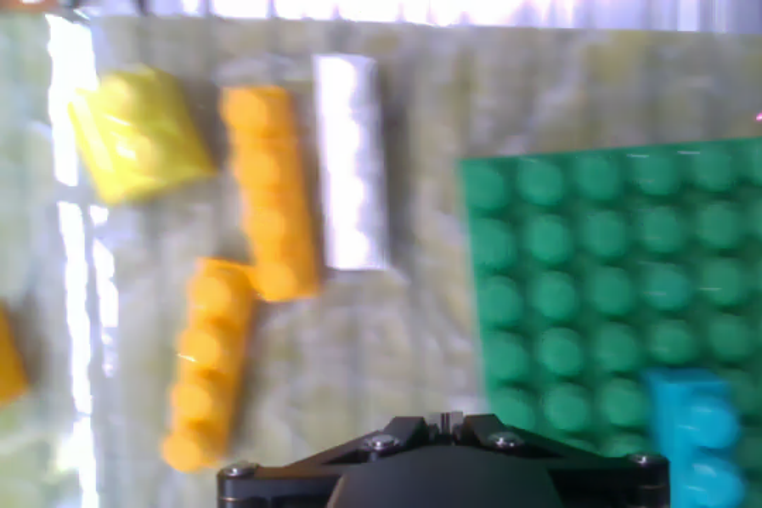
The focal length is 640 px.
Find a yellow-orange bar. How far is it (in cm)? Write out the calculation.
Pixel: (256, 106)
Endpoints: (253, 86), (293, 298)
Size in the image = sqrt((293 - 253)^2 + (298 - 86)^2) = 216 px
True size ≈ 12.5 cm
Distance from the camera = focal length * true size / size in the image = 640 * 12.5 / 216 = 37.0 cm
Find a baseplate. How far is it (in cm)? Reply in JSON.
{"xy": [700, 254], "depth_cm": 36.1}
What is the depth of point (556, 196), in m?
0.350
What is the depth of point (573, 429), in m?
0.363
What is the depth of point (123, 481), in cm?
41.6
